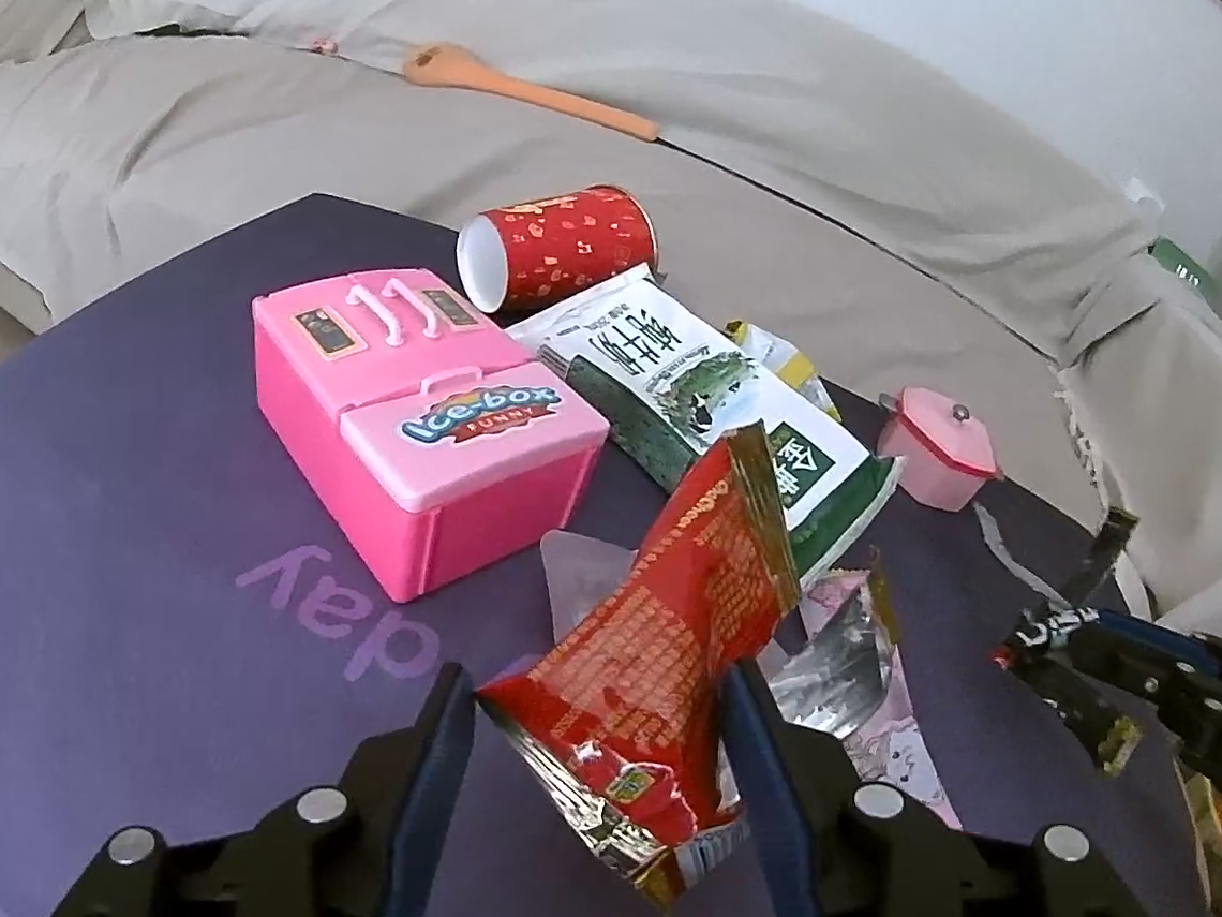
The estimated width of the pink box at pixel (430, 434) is 79 mm.
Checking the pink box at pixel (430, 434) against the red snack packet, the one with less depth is the red snack packet.
